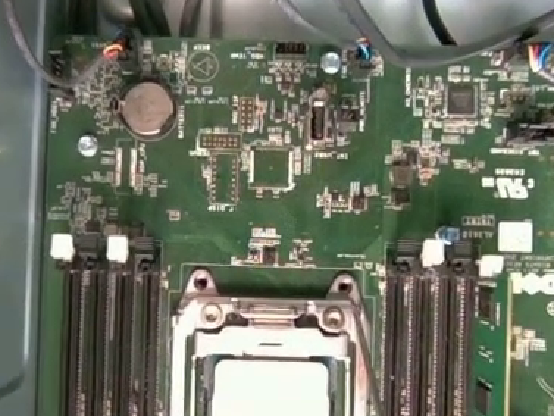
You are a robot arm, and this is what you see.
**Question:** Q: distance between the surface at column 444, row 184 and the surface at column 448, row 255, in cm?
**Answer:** I'd say 3.1 centimeters.

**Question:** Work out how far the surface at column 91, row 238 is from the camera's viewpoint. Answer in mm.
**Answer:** Somewhere near 208 millimeters.

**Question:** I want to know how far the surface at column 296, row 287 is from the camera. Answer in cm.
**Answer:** Depth: 22.6 centimeters.

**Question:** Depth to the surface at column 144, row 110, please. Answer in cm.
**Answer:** 22.4 centimeters.

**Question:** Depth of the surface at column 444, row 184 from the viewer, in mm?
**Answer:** Approximately 232 millimeters.

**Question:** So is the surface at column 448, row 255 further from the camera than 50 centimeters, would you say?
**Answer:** no

